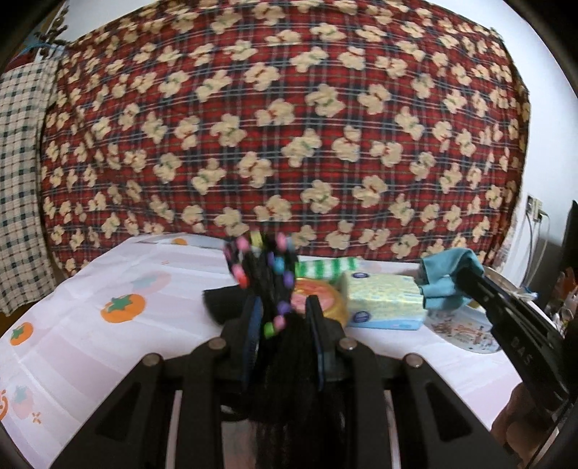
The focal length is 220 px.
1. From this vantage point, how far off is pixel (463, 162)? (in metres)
The depth is 0.395m.
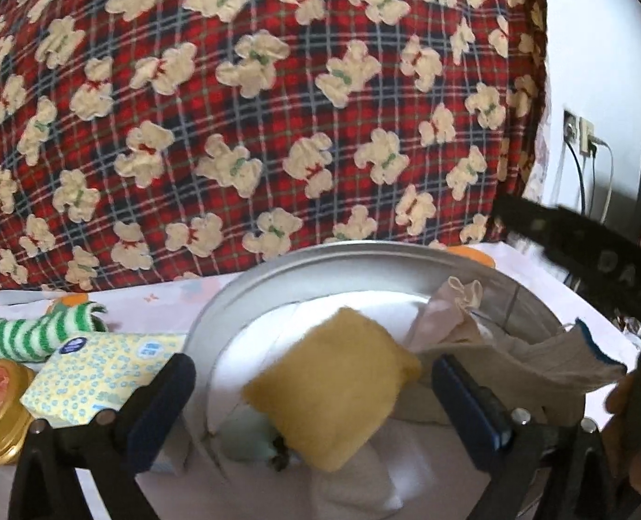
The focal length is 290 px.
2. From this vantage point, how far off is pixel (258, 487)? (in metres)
The depth is 0.121m.
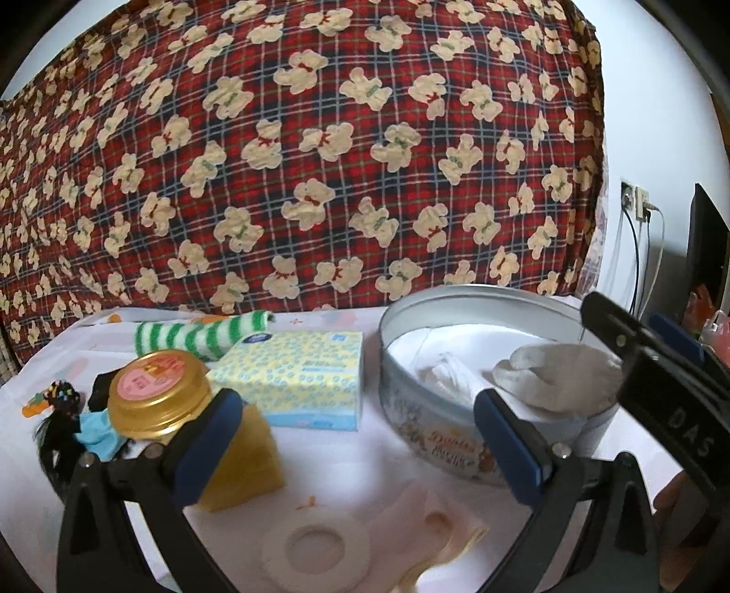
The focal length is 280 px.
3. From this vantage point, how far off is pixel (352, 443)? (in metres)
The depth is 0.209m.
